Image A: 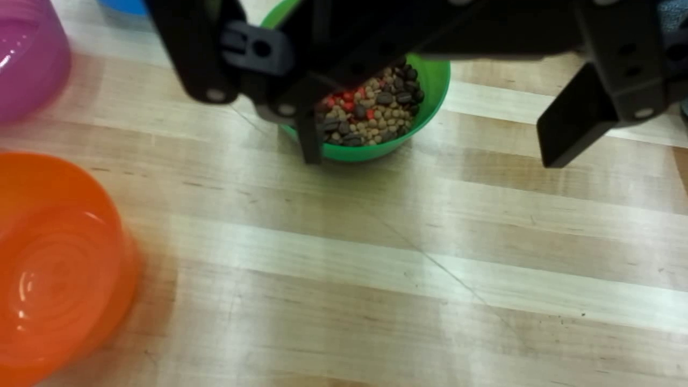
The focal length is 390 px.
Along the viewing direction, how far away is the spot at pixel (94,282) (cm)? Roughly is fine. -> The spot at pixel (94,282) sits about 27 cm away.
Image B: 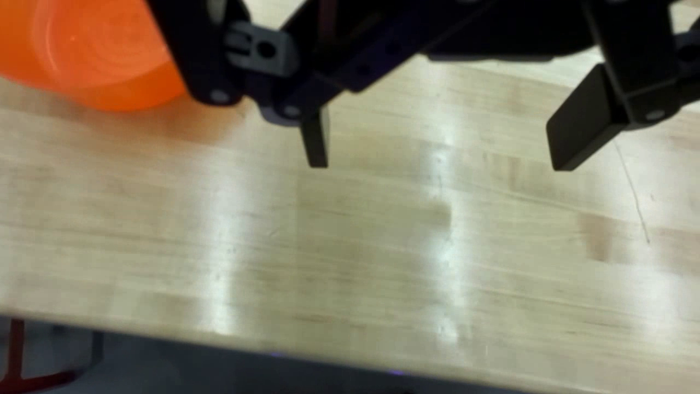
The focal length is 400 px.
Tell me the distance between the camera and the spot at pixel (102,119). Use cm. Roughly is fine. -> Estimated at 18 cm.
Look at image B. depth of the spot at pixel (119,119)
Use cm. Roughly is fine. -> Around 19 cm.
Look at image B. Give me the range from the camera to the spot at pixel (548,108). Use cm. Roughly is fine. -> It's 22 cm away.
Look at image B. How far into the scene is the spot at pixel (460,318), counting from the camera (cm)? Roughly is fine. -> Somewhere near 18 cm.
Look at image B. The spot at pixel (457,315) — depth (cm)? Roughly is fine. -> It's about 18 cm away.
